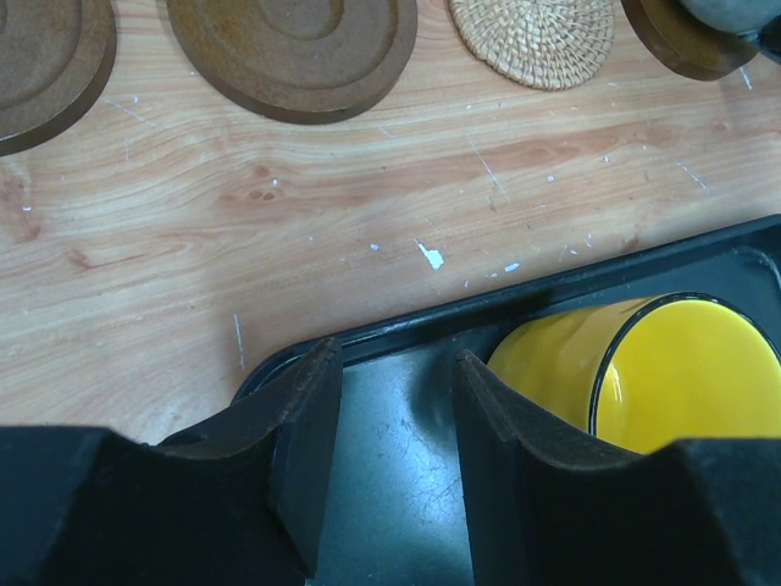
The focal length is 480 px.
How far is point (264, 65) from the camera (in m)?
0.199
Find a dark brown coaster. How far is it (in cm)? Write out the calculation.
Location: (305, 61)
Endpoints: (192, 61), (406, 61)
Size in pixels = 406 - 192 = 214 px
Actual size ≈ 9.2 cm
Depth = focal length · actual size / size in pixels = 480 · 9.2 / 214 = 20.6 cm
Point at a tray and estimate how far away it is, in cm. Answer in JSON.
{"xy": [394, 530], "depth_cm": 20.3}
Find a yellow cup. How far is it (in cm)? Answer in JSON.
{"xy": [643, 372], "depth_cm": 21.9}
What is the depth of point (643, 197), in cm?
26.6
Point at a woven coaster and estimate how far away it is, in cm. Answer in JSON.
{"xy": [543, 43], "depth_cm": 24.9}
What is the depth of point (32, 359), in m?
0.172
